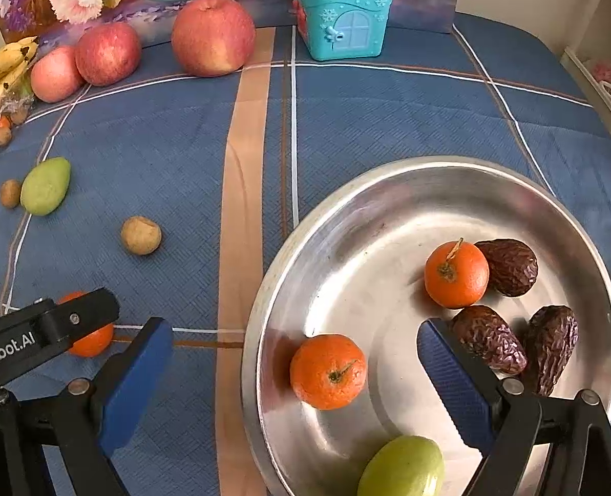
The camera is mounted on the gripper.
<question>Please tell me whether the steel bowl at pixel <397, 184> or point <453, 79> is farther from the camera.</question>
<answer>Probably point <453, 79>.</answer>
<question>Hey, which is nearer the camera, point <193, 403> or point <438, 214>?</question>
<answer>Point <193, 403> is the nearer one.</answer>
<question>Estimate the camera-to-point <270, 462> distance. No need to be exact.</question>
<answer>I'd estimate 11 cm.</answer>
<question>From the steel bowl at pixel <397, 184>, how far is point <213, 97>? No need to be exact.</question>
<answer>About 16 cm apart.</answer>
